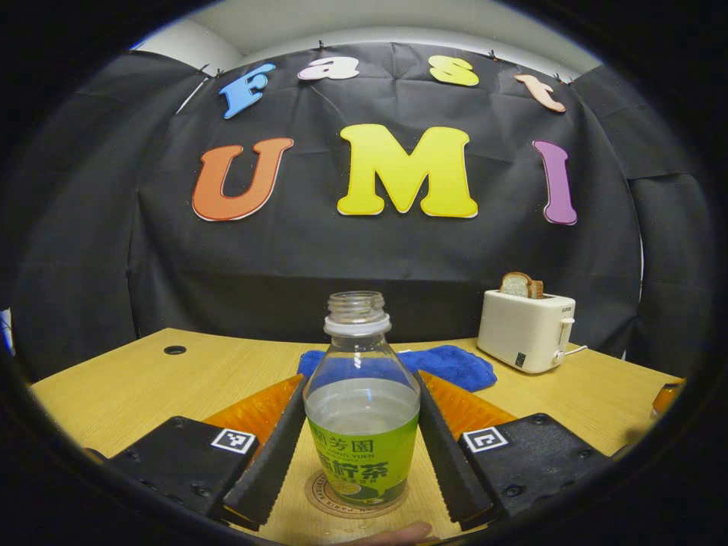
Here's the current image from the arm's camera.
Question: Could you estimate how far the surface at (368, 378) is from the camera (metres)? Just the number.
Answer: 0.097

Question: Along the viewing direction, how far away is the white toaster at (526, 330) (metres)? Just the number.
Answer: 0.336

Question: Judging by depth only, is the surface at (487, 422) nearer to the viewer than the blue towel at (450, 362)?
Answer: Yep

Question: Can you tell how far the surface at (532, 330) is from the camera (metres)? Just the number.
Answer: 0.323

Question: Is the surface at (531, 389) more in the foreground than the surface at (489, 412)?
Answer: Nope

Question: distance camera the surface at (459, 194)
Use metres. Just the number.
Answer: 0.495

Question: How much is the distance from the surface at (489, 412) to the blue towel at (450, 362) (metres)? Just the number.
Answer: 0.308

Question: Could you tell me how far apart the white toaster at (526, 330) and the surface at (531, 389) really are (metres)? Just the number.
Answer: 0.119

